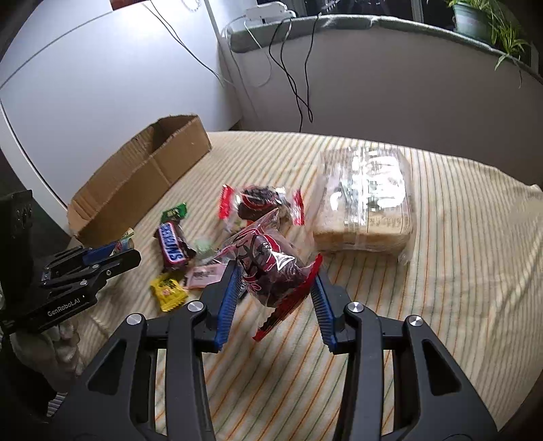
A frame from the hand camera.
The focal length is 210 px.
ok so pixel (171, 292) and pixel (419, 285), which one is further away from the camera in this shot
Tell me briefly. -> That's pixel (171, 292).
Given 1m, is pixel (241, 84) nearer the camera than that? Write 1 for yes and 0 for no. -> 1
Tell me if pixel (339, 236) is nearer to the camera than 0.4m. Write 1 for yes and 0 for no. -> 1
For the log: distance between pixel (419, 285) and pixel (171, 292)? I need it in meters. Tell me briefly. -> About 0.211m.
